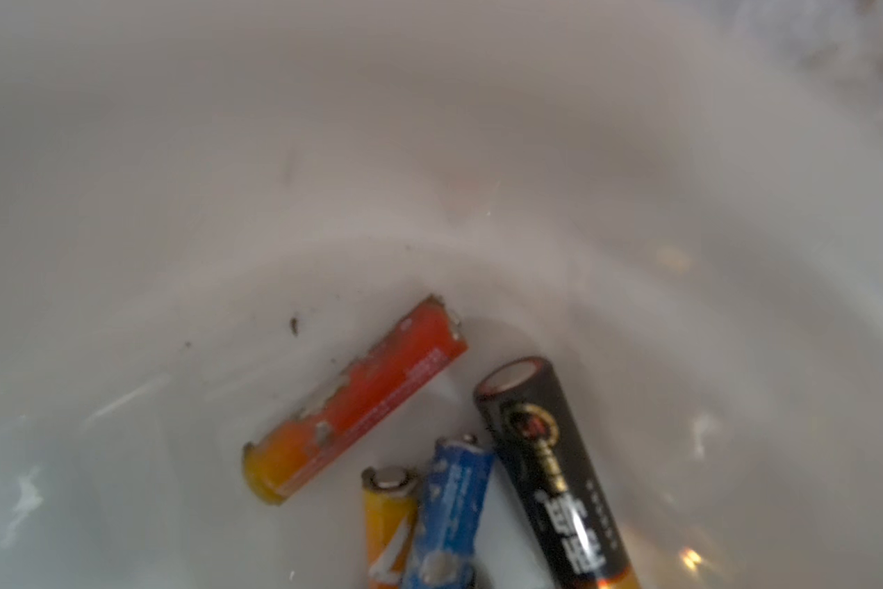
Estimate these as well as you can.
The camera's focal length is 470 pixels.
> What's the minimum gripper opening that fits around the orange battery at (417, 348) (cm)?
1.0 cm.
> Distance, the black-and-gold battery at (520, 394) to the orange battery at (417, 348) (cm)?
1.9 cm.
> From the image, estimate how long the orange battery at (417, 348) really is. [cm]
4.8 cm.
